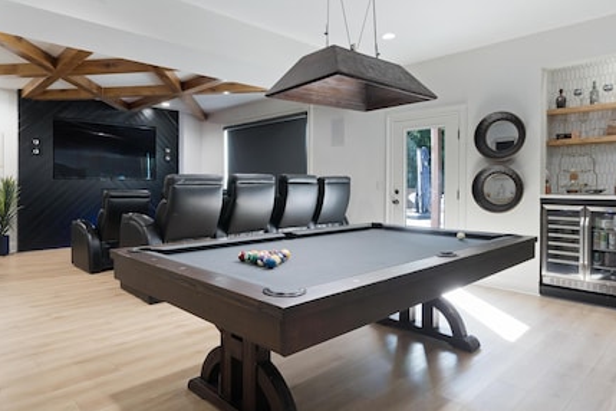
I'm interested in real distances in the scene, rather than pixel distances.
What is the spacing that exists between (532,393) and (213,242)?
2062mm

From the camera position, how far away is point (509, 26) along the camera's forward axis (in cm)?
439

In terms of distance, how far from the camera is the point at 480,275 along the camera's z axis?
237 centimetres

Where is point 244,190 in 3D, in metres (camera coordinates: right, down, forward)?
(-0.68, -0.16, 4.36)

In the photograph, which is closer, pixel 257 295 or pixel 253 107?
pixel 257 295

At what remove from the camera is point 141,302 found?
4034 millimetres

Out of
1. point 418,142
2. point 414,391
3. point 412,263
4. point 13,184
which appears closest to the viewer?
point 412,263

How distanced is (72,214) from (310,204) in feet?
16.8

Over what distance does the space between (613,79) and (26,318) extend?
6229mm

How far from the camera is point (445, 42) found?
4.83 m

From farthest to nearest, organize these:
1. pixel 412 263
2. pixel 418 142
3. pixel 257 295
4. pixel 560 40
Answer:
pixel 418 142, pixel 560 40, pixel 412 263, pixel 257 295

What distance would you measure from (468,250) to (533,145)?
2.82m

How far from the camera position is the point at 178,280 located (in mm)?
1705

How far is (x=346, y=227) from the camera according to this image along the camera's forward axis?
12.2ft

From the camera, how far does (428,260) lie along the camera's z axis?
82.2 inches

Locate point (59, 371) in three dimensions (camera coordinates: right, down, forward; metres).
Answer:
(-1.57, 1.05, 2.53)

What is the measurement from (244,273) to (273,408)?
2.02ft

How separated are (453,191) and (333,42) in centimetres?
233

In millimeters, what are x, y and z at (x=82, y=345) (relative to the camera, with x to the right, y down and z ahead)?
(-1659, 1027, 2948)

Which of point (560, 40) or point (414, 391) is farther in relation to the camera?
point (560, 40)

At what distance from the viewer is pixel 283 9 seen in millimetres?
3902

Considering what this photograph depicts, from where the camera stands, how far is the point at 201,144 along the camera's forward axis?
9.79 metres

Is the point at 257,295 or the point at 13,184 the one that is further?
the point at 13,184
